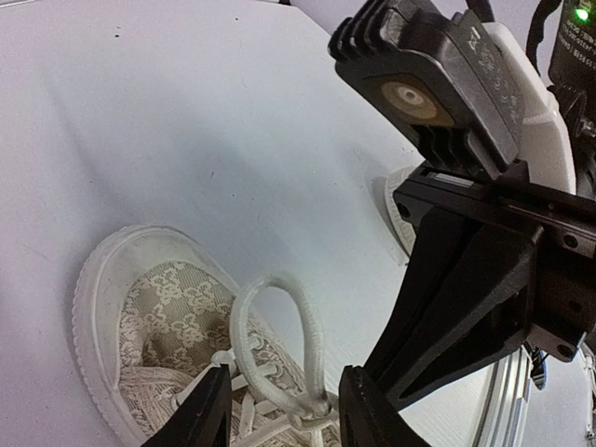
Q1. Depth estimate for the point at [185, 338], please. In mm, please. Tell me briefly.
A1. Roughly 141 mm.

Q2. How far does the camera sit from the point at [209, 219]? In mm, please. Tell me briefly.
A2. Roughly 225 mm.

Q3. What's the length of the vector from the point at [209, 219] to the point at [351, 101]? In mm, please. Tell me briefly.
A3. Around 333 mm.

